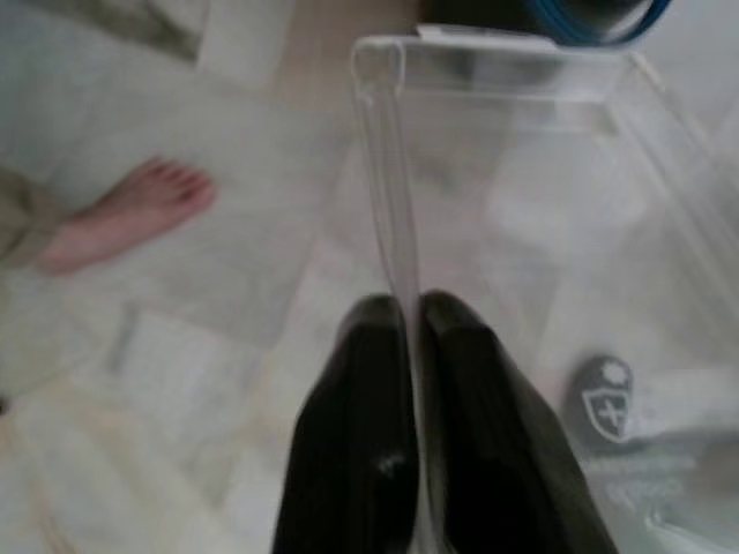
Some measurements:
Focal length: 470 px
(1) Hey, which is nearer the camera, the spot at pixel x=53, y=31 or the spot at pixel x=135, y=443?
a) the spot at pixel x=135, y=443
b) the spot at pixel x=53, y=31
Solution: a
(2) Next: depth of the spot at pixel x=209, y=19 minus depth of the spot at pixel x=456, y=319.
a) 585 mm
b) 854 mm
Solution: a
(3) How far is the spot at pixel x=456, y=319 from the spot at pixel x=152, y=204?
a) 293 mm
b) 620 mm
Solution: b
